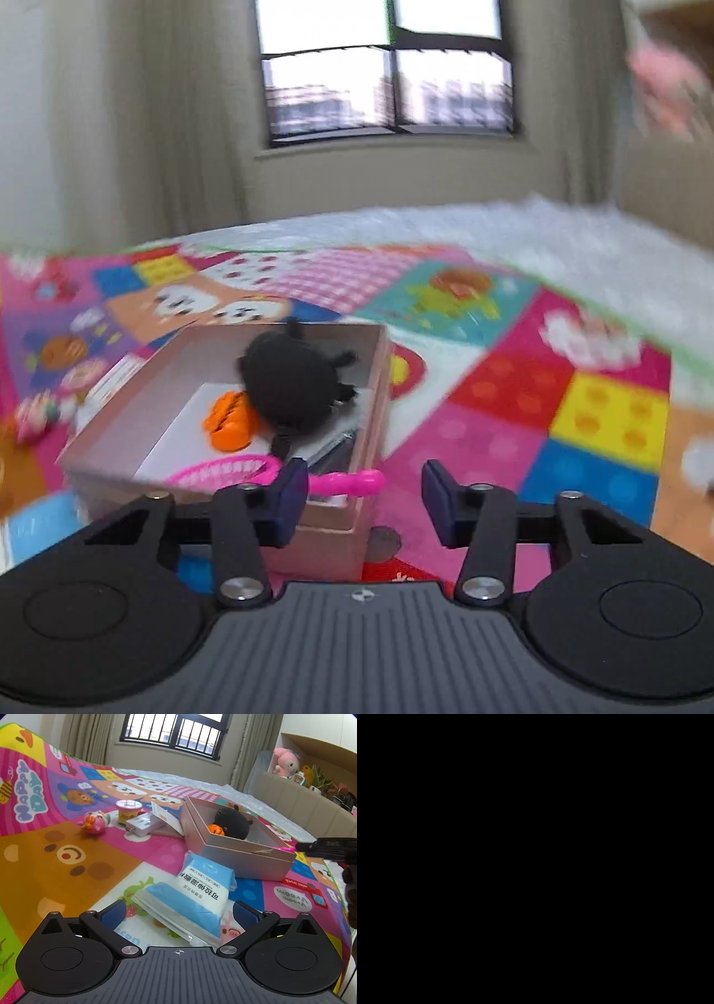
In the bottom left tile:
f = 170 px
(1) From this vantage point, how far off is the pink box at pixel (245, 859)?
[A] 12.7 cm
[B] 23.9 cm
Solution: B
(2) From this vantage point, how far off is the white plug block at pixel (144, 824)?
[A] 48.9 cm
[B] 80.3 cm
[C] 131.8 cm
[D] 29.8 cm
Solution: D
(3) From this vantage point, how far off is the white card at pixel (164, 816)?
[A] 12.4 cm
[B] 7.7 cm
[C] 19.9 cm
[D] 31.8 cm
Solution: D
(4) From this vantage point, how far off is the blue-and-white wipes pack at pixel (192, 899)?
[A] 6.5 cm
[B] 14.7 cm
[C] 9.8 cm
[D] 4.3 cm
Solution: B
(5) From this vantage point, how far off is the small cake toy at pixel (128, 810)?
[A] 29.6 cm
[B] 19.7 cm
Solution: A
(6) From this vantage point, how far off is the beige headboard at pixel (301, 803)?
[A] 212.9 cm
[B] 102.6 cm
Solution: B
